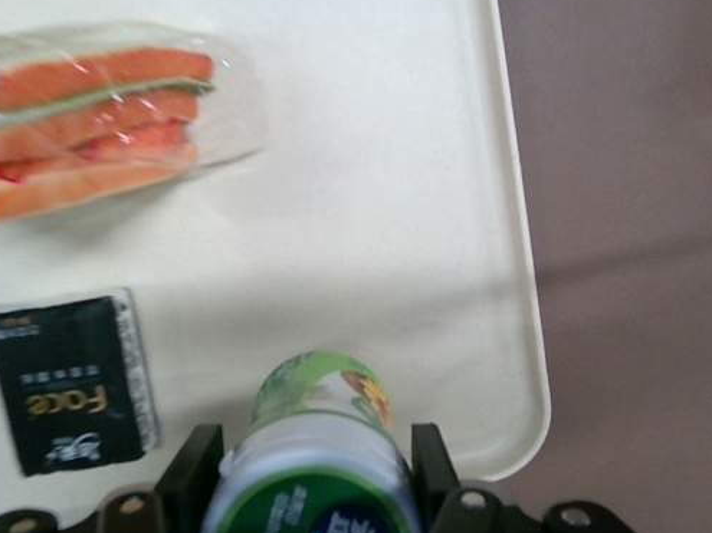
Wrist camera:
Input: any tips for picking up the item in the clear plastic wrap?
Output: grip gently, avoid squashing it
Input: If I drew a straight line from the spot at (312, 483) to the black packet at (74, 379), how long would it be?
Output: around 15.5 cm
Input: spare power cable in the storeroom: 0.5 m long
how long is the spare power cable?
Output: 0.5 m
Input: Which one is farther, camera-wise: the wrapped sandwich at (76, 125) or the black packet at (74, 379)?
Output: the black packet
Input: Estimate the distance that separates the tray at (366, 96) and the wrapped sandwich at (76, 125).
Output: around 12.2 cm
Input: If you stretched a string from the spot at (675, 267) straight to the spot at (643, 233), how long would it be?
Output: around 2.4 cm
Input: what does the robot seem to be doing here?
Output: It seems to be picking up or placing a container with a green and white label at the tray.
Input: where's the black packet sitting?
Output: It's on the white tray, below the plastic-wrapped food in the view.
